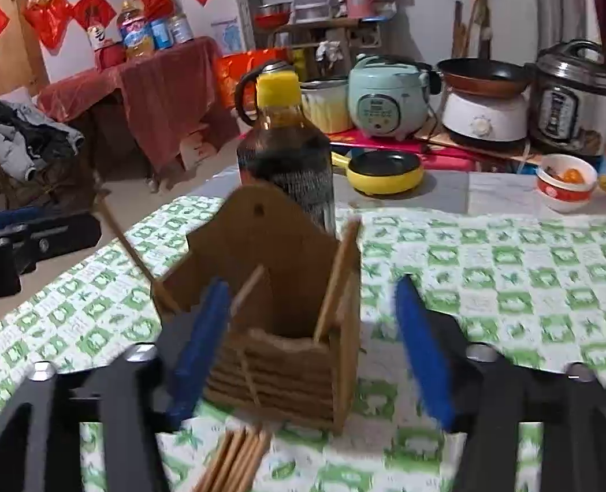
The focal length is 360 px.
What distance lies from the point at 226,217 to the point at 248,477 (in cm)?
21.0

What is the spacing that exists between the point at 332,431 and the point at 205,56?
214.2cm

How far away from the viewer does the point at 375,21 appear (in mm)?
1661

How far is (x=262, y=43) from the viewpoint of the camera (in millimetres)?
2236

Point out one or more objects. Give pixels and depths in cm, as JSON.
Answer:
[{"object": "bowl", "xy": [565, 182], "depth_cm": 49.9}, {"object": "green-checked tablecloth", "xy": [542, 286], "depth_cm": 37.0}, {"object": "yellow pan", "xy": [382, 170], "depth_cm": 64.6}, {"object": "brown cardboard utensil holder", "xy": [276, 320], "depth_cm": 28.7}, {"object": "dark sauce bottle", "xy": [285, 153], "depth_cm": 24.4}]

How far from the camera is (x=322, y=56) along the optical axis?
72.16 inches

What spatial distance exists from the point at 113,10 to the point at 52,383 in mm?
3025

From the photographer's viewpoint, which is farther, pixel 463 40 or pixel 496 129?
pixel 463 40

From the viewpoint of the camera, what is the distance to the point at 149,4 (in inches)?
83.59

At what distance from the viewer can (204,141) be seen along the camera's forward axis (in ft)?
6.939

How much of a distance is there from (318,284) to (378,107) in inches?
26.92

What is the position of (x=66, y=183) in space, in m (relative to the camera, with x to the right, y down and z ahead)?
(-1.492, -0.333, 1.851)

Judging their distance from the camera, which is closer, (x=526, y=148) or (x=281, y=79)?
(x=281, y=79)

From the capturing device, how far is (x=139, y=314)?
16.56 inches

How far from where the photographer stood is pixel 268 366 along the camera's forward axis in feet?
0.807

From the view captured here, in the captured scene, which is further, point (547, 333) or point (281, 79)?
point (547, 333)

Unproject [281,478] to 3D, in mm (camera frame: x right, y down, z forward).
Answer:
(-18, 189, 241)

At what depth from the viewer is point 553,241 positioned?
43.2 centimetres
